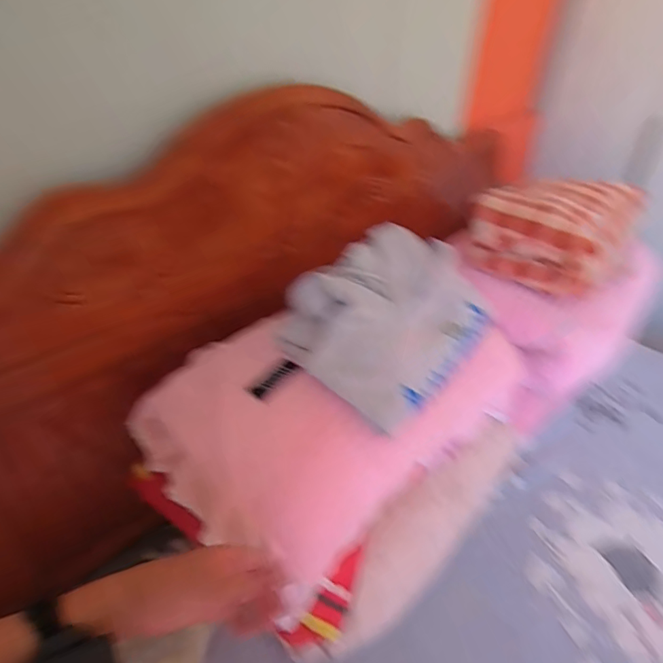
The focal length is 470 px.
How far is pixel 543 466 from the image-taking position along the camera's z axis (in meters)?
1.111

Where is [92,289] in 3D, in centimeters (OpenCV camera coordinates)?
(-37.2, -6.7, 74.4)

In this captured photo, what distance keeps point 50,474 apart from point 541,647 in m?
0.885

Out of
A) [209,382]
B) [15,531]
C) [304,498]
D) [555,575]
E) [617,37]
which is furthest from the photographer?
[617,37]

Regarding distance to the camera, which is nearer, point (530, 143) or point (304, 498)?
point (304, 498)

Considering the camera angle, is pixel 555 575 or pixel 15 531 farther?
pixel 555 575

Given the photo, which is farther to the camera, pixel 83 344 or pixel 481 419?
pixel 481 419

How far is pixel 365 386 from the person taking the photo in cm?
67.9

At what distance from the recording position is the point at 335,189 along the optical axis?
1126mm

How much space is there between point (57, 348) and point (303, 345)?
38.2 centimetres

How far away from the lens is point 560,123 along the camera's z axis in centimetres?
181.7

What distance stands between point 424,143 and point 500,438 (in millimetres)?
851

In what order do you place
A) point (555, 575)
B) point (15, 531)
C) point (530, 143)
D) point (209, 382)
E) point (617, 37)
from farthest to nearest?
point (530, 143), point (617, 37), point (555, 575), point (15, 531), point (209, 382)

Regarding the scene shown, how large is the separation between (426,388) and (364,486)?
0.548 ft

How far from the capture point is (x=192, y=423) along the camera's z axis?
0.685 m

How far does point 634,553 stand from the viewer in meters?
0.944

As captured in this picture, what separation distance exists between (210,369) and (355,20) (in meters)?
0.707

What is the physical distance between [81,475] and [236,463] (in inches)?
13.98

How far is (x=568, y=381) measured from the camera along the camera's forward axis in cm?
104.8

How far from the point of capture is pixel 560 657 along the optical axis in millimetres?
796

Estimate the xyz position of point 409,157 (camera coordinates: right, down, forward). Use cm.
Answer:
(22.2, -49.0, 129.1)

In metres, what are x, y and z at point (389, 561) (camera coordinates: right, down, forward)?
(0.093, 0.360, 0.742)

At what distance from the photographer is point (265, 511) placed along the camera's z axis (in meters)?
0.660
